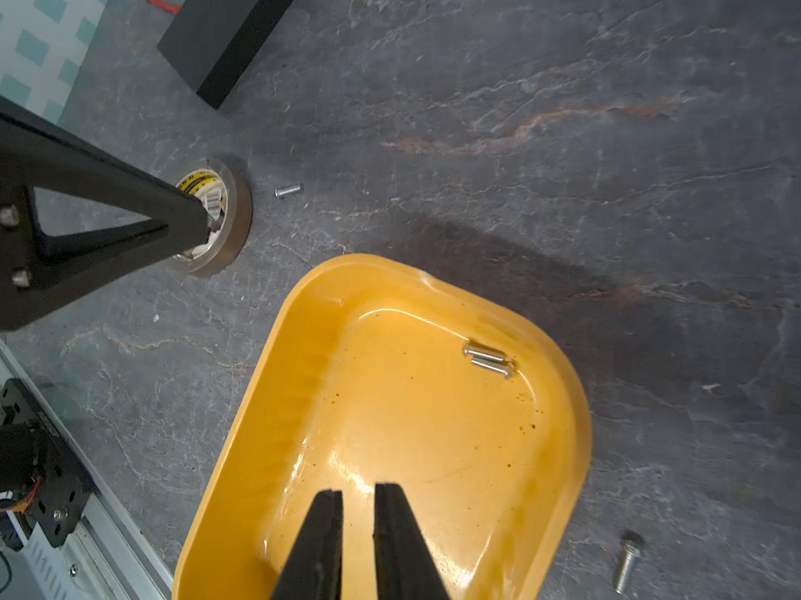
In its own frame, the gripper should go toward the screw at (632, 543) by thirteen centimetres right and nine centimetres down.
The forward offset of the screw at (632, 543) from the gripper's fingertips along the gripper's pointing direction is five centimetres.
